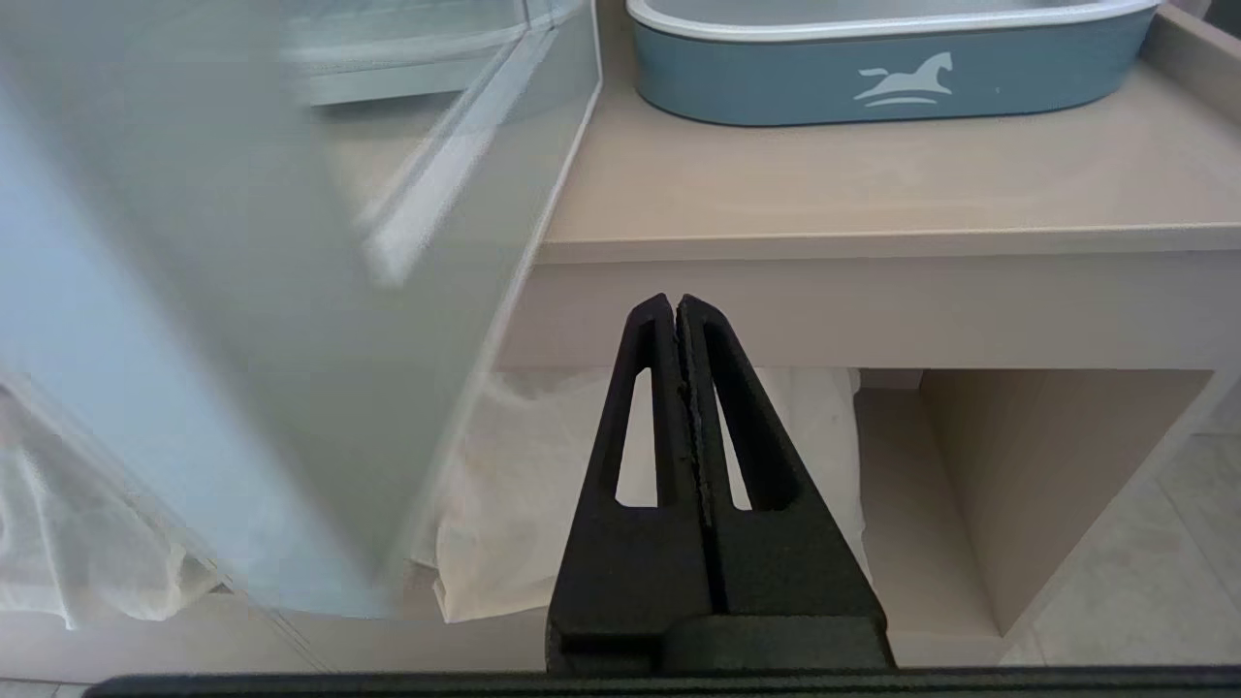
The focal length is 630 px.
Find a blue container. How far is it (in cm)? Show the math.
Location: (747, 61)
Edge pixels: (638, 63), (1132, 63)
Apparent span = 1132 − 638 = 494 px
Real span ≈ 30.4 cm
Distance from the camera = focal length × real span ÷ apparent span = 630 × 30.4 ÷ 494 = 38.8 cm
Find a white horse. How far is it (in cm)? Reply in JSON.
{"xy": [919, 80], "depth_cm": 37.4}
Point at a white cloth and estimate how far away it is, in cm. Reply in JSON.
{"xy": [515, 471], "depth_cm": 63.3}
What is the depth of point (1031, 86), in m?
0.37
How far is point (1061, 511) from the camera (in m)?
0.53
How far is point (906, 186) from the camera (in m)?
0.34
